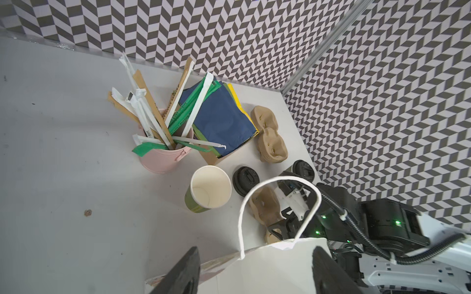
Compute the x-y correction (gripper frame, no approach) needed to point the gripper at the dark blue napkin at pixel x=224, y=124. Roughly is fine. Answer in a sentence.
It's 74 mm to the left and 48 mm down in the gripper's frame.
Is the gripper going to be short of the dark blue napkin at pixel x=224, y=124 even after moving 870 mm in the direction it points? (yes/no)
No
